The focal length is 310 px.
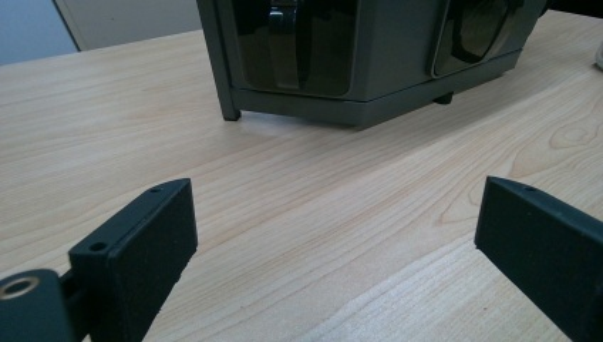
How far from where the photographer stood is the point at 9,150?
238 mm

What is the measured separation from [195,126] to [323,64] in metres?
0.12

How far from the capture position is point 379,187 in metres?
0.20

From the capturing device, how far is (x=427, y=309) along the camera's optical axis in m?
0.14

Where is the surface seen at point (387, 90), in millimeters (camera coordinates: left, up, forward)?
(-63, 60, 228)

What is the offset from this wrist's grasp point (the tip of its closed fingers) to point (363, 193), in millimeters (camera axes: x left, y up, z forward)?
(-29, -6, 80)

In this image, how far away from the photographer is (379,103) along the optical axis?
0.758 ft

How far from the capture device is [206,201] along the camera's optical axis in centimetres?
18.9

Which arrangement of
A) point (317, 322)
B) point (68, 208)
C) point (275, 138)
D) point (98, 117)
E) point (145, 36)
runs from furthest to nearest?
point (145, 36) > point (98, 117) > point (275, 138) > point (68, 208) > point (317, 322)

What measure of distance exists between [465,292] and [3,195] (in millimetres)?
278

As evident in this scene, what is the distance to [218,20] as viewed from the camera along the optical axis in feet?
0.67

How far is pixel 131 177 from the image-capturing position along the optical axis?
210mm

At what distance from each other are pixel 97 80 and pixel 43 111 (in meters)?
0.07

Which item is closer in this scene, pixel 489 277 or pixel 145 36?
pixel 489 277

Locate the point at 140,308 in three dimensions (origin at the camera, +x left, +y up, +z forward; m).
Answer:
(0.035, -0.030, 0.066)

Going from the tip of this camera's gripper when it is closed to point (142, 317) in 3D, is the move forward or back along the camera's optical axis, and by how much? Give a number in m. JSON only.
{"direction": "back", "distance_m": 0.046}

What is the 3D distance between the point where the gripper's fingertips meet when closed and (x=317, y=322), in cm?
6.1

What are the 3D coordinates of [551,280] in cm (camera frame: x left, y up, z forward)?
(-5.9, -2.6, 7.2)

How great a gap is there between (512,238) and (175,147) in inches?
8.64

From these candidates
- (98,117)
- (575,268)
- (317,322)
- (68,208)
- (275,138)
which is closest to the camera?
(575,268)

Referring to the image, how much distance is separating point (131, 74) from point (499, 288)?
1.277ft

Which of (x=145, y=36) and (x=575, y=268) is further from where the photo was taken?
(x=145, y=36)

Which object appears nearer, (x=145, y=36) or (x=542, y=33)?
(x=542, y=33)

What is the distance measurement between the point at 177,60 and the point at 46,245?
278 mm

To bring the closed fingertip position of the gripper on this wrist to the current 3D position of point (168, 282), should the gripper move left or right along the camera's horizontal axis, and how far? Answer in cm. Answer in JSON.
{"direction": "left", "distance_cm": 4.4}

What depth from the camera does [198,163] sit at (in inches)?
8.59

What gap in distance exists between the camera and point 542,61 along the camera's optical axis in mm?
342
